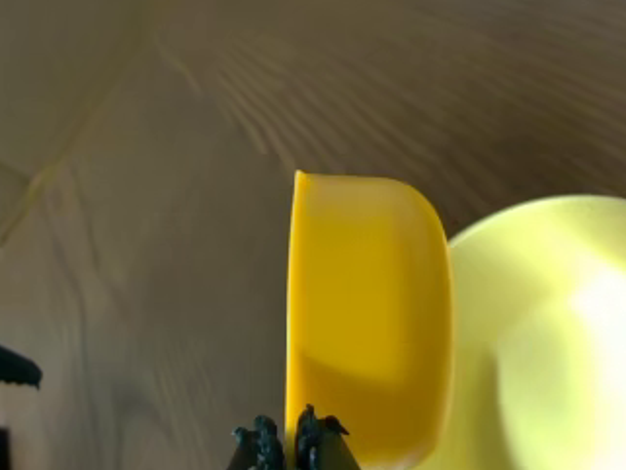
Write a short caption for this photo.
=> Gripper at a yellow-orange object beside a pale dish
Judging by depth only, is point <346, 463> nearer to the viewer than point <199, 295>? Return a boolean.
=> true
Give the depth of the point @ <367, 313> relative to the camera. [cm]
=> 10.6 cm
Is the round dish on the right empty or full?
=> The part of it that can be seen looks empty.
What depth does the camera see point <332, 75> at? [cm]
=> 47.3 cm
Can you tell me whether point <500, 332> or point <599, 396> is closer to the camera?
=> point <599, 396>
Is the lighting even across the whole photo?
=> No, there is a bright glare at the right side while much of the left is dim.
